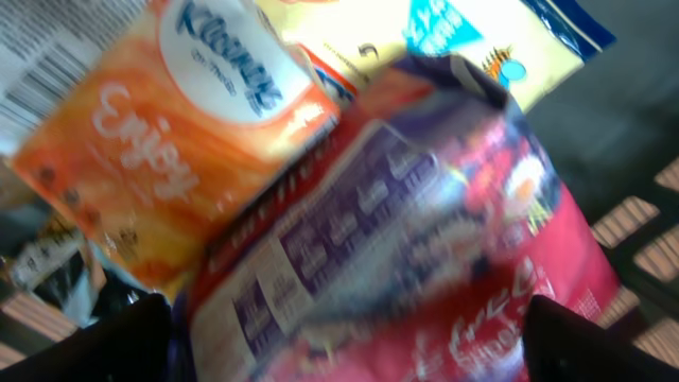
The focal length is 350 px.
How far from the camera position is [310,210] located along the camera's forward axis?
0.266 ft

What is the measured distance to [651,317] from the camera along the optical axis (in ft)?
0.406

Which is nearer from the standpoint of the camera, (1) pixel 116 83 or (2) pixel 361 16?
(1) pixel 116 83

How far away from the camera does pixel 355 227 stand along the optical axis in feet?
0.240

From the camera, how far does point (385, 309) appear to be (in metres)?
0.075

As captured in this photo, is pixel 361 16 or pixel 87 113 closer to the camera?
pixel 87 113

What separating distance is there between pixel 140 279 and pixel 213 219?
0.029 meters

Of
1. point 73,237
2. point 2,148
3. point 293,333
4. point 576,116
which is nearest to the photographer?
point 293,333

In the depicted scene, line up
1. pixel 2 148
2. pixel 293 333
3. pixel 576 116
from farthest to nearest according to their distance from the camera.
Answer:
pixel 576 116
pixel 2 148
pixel 293 333

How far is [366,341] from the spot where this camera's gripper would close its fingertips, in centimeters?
2.0

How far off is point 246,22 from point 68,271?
0.372ft

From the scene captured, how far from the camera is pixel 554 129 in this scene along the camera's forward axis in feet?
0.537

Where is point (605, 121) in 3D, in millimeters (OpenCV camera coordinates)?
(127, -34, 164)

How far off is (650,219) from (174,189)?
0.605ft

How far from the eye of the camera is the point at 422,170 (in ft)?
0.234

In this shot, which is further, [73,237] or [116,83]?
[73,237]

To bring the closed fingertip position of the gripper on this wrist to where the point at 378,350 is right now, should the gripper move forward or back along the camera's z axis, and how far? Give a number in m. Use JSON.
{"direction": "back", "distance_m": 0.017}

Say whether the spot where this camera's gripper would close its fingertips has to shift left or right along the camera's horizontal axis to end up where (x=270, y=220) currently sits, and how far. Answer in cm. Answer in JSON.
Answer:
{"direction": "left", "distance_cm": 1.7}

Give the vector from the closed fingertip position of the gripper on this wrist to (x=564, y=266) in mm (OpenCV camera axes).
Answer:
(65, -12, 2)

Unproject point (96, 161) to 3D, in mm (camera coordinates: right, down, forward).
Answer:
(-62, -8, 86)

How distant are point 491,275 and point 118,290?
0.405ft

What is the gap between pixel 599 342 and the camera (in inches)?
2.63

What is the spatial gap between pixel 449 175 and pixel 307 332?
4.4 cm

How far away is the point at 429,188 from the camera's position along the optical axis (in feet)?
0.231

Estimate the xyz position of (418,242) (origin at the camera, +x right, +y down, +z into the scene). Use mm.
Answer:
(16, 11, 73)

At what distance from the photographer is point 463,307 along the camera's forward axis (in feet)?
0.280

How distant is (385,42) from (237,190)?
6.9cm
